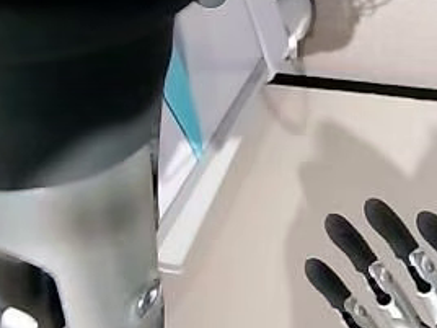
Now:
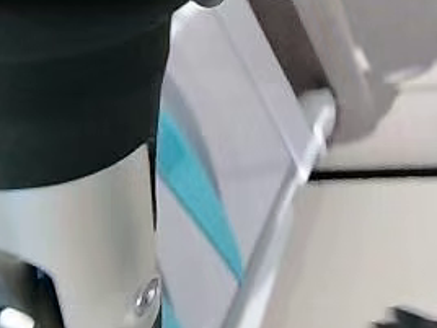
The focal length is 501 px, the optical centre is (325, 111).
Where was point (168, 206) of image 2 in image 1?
hidden
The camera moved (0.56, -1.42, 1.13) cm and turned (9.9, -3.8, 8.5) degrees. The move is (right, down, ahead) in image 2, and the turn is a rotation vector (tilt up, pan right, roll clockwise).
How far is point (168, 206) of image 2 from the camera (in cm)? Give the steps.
Same point in image 1: hidden, so can't triangulate
Depth ~ 50.9 cm
